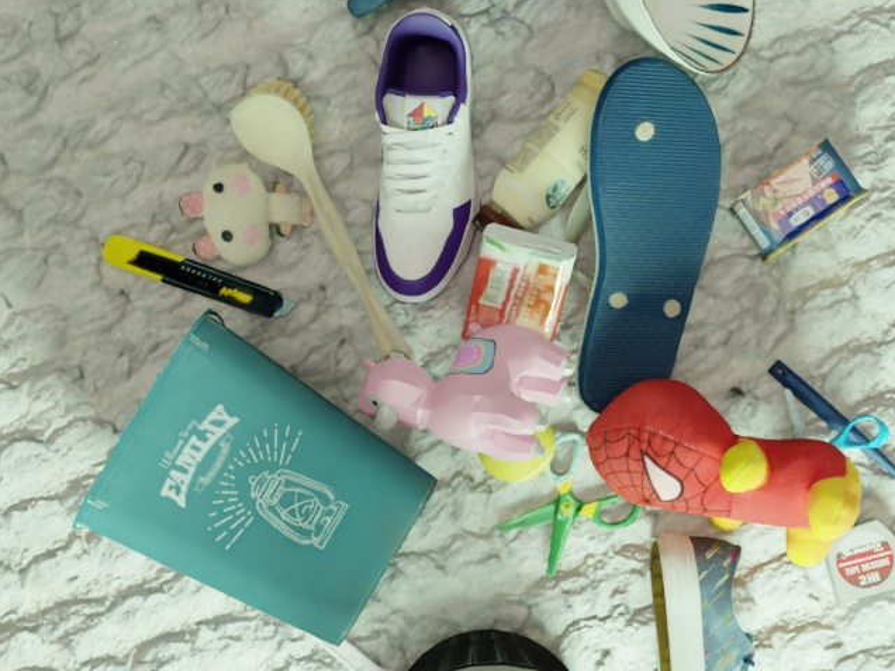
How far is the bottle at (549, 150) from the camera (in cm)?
107.3
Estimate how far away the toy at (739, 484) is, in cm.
103.1
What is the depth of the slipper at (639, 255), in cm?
106.4
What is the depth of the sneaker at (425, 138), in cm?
105.2
